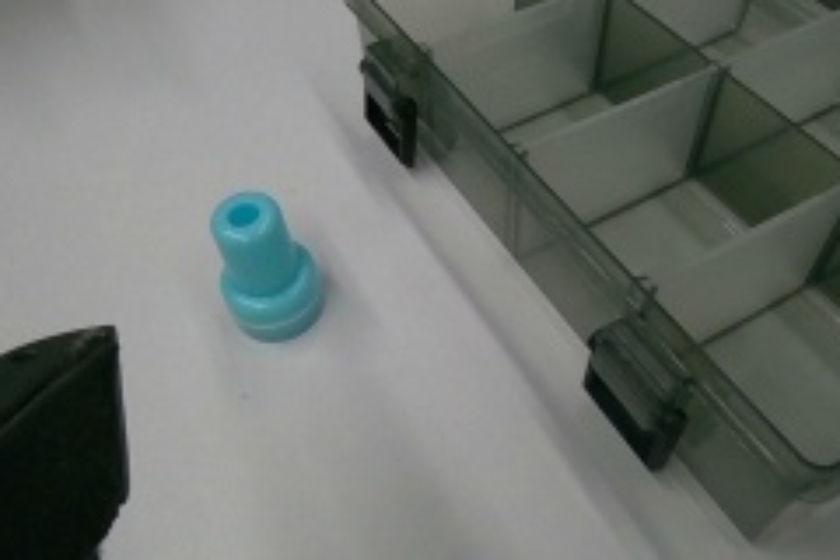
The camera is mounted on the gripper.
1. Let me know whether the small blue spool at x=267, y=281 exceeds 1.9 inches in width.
no
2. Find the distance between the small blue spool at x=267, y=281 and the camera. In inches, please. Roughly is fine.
8 inches
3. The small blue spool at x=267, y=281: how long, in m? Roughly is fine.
0.04 metres
